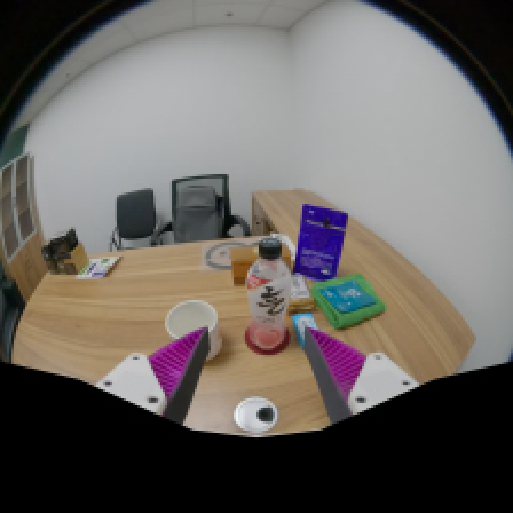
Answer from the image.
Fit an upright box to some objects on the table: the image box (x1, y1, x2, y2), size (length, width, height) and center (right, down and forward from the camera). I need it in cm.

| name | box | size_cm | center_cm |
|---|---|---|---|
| green cloth | [309, 273, 385, 330] | [16.1, 9.3, 2.7] | [20.4, 12.1, 41.1] |

